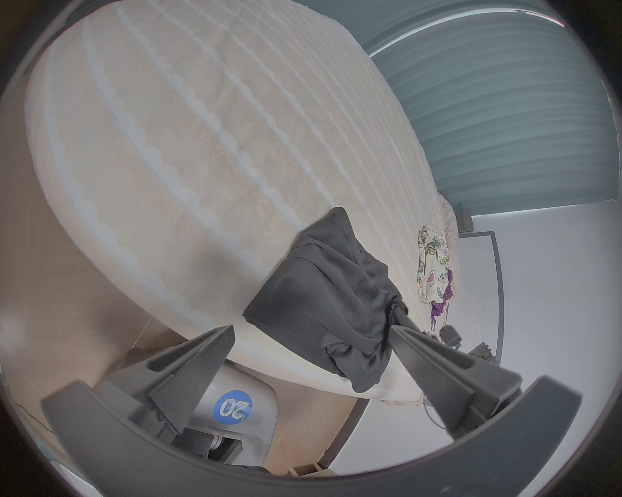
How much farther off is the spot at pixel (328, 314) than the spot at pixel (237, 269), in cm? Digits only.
3.9
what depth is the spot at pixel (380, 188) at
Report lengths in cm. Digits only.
38.5
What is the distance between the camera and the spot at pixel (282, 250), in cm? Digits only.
19.6
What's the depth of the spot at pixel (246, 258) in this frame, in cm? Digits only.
16.6
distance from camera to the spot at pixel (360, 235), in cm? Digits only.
30.6
